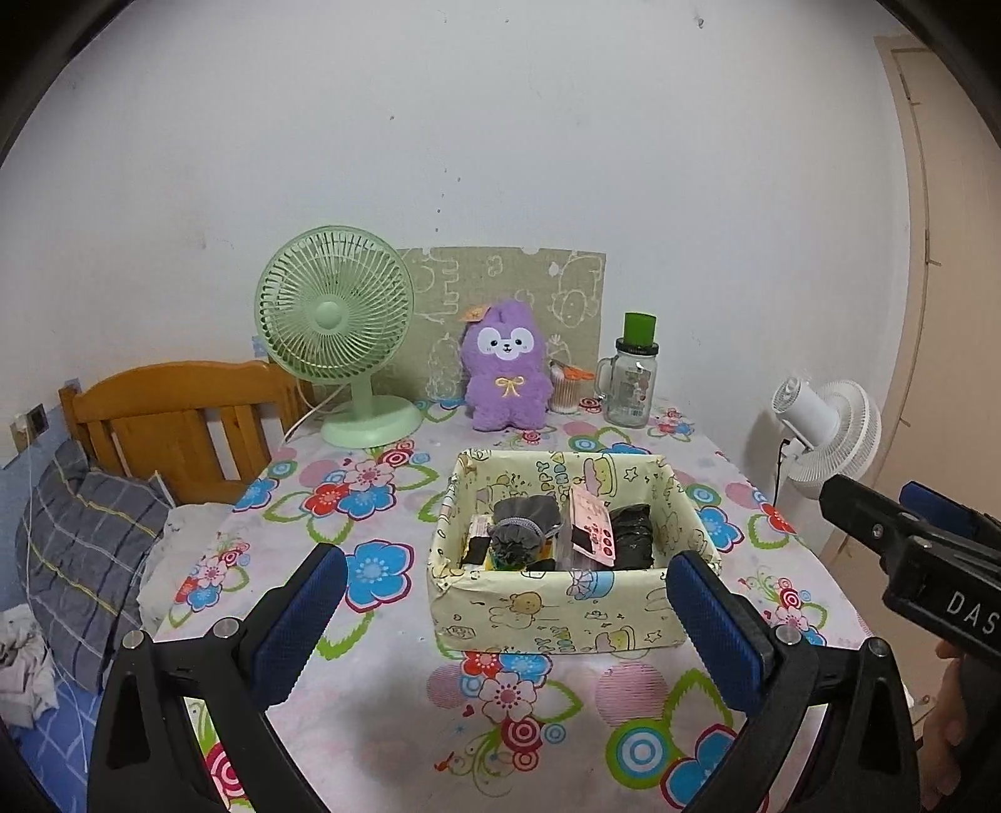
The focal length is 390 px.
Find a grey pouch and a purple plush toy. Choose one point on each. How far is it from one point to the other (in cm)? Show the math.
Grey pouch: at (523, 520), depth ≈ 29.0 cm
Purple plush toy: at (508, 391), depth ≈ 59.6 cm
Gap in the image plane ≈ 13.5 cm
Depth gap = 59.6 - 29.0 = 30.6 cm
Straight-line distance = sqrt(gap in the image plane^2 + depth gap^2) = sqrt(13.5^2 + 30.6^2) = 33.4 cm
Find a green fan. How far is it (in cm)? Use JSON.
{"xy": [335, 294], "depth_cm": 41.8}
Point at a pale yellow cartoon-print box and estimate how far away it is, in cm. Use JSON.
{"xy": [481, 611], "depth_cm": 23.2}
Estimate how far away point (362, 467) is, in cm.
51.5
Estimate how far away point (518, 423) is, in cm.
61.6
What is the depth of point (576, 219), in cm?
60.5
